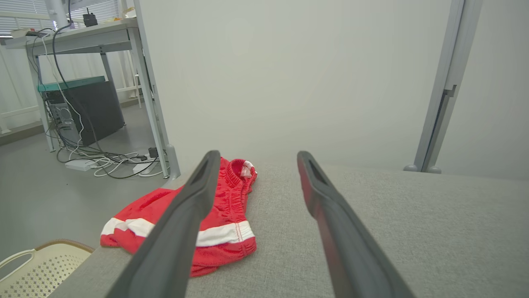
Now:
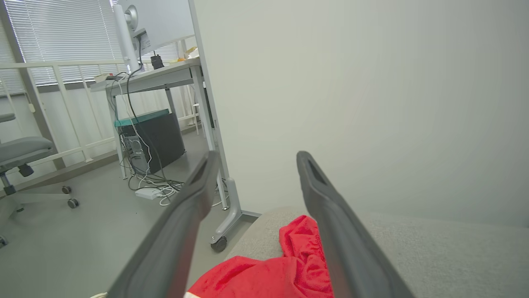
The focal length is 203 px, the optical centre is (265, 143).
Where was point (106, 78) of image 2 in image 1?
[26, 34]
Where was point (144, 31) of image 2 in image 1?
out of view
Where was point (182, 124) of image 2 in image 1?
[122, 96]
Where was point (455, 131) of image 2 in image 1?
[353, 104]
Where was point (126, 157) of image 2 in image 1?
[53, 128]
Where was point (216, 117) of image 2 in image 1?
[154, 84]
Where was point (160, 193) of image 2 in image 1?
[94, 165]
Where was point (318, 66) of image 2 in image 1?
[251, 39]
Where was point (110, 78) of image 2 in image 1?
[31, 33]
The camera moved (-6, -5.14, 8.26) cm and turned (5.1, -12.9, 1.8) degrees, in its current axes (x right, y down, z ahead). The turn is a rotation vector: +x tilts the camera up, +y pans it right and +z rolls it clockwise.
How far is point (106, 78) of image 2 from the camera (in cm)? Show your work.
Match in image 1: (26, 34)
Lens distortion: too large to triangulate
Depth by eye ≈ 136.3 cm
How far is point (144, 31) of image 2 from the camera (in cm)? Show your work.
Match in image 1: out of view, so can't triangulate
Depth by eye ≈ 115.3 cm
